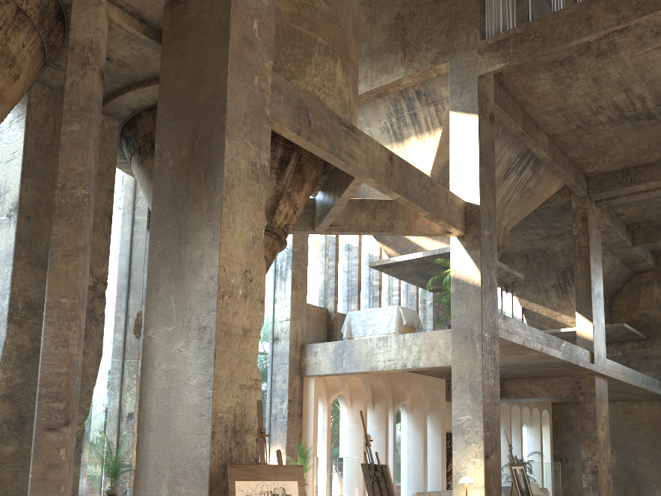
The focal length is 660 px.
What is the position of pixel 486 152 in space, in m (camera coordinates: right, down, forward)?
(2.97, -1.79, 13.01)

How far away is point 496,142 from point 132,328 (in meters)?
9.47

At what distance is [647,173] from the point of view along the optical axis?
1797cm

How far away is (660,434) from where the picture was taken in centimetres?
2398

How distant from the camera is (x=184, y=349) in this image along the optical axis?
6095 millimetres

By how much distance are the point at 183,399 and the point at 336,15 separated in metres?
6.54

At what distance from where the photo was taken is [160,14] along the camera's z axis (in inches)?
307

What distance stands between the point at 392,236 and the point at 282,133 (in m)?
7.90

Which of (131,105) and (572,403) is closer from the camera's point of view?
(131,105)

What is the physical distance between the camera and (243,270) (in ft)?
20.7

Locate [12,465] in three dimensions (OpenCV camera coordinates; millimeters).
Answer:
(-3997, 2706, 7881)

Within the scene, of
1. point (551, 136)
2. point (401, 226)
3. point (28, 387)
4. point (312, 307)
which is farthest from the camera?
point (551, 136)

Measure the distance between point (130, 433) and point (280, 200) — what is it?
195 inches

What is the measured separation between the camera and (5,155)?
8893mm

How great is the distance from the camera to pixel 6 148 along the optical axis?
8924mm

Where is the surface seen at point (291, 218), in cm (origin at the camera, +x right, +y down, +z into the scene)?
(-61, -45, 1030)

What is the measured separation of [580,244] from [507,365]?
4644mm

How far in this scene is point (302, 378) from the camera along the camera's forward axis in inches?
575

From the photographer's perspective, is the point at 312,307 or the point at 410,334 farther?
the point at 312,307

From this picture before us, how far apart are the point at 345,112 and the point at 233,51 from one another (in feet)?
11.4

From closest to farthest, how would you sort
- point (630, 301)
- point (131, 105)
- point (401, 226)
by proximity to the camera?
point (131, 105), point (401, 226), point (630, 301)

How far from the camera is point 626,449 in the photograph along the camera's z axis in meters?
24.5

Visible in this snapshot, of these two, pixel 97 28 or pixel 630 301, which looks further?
pixel 630 301
